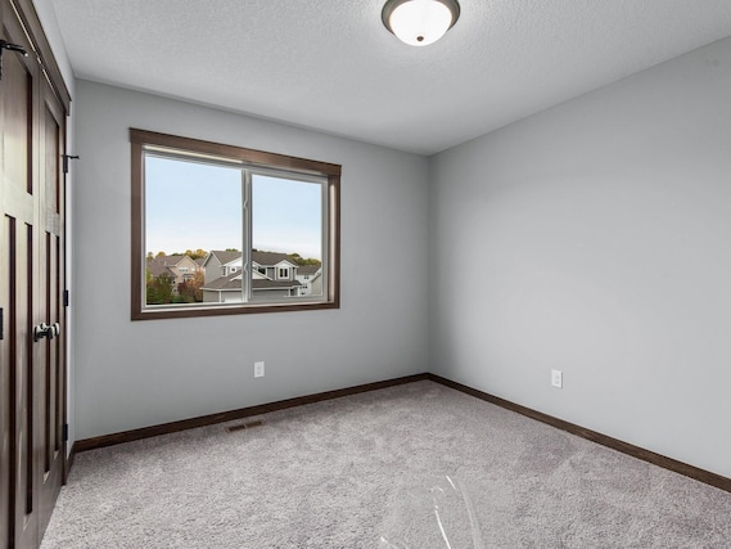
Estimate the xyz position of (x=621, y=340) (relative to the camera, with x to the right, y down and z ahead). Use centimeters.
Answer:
(169, 43, 265)

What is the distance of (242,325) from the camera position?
3.33 meters

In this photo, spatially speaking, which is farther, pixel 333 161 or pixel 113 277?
pixel 333 161

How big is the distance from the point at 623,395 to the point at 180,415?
309cm

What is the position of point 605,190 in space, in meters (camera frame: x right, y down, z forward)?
(1.63, -0.57, 2.74)

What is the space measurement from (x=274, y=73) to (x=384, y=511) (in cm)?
259

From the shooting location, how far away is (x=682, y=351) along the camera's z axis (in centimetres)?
234

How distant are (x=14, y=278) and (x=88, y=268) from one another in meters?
1.50

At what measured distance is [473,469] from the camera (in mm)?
2407

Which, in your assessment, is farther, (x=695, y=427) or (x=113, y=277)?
(x=113, y=277)

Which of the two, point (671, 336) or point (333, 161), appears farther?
point (333, 161)

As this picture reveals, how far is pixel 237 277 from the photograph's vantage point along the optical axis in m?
3.45

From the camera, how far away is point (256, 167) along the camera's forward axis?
3.49 meters

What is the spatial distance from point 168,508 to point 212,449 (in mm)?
664

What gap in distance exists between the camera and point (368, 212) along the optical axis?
4009 millimetres

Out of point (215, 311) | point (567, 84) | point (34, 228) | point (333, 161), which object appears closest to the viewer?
point (34, 228)

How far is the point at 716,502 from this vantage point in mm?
2034

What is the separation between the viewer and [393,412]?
3400 millimetres

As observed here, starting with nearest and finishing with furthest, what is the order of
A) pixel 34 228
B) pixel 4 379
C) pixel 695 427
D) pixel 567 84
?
pixel 4 379 → pixel 34 228 → pixel 695 427 → pixel 567 84

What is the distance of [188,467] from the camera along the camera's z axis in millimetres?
2490

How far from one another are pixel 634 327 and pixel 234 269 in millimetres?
2962

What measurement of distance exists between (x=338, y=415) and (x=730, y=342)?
102 inches

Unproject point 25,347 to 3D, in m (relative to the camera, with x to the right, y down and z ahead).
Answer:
(-1.24, 0.27, 1.54)
